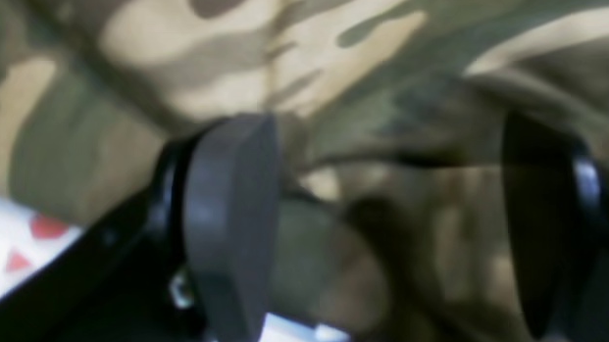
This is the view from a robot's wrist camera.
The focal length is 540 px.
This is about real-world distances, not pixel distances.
Between point (109, 267) and point (235, 299), what's the distance? Use a full sentence.
Answer:
A string stretched from point (109, 267) to point (235, 299) would measure 2.2 cm.
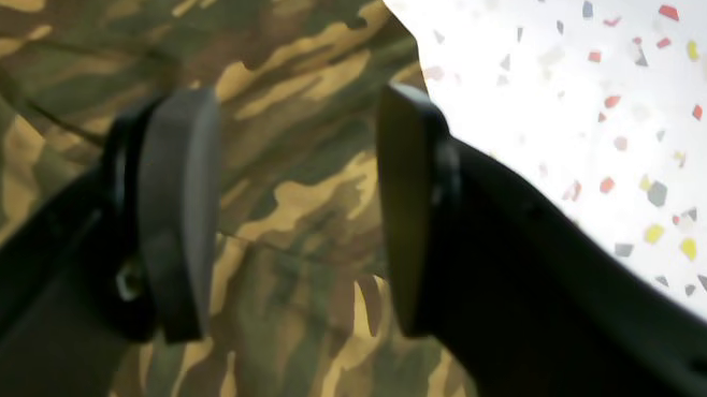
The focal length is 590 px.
Between point (659, 234) and point (687, 225), what's the distance? Use a full sentence.
Answer:
A string stretched from point (659, 234) to point (687, 225) would measure 1.9 cm.
